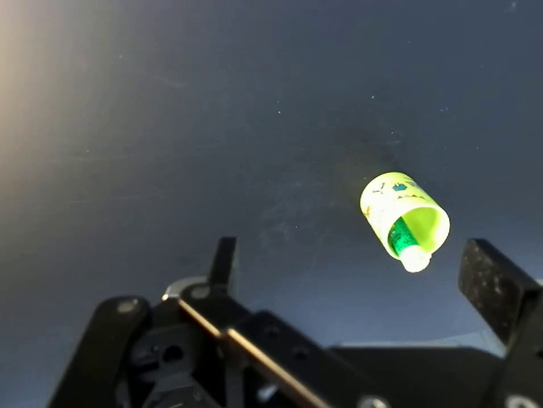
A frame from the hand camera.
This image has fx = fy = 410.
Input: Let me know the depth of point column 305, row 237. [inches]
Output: The camera is 24.4 in from point column 305, row 237.
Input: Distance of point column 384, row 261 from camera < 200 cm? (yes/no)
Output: yes
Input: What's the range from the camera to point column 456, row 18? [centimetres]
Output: 49.9 cm.
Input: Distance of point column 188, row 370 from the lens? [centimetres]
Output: Roughly 11.6 cm.
